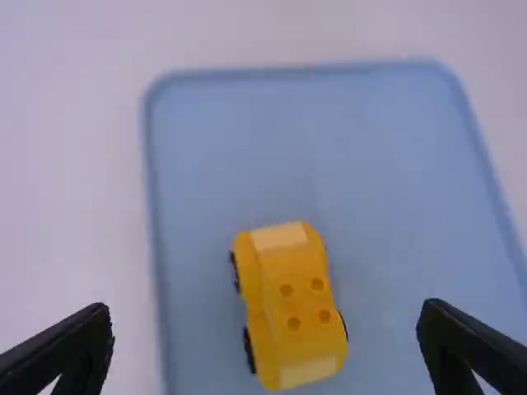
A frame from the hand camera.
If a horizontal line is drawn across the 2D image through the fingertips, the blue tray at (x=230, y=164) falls above it.
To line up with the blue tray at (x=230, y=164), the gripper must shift left.
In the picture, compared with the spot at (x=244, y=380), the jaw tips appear higher.
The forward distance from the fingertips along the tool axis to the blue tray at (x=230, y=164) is 15.5 centimetres.
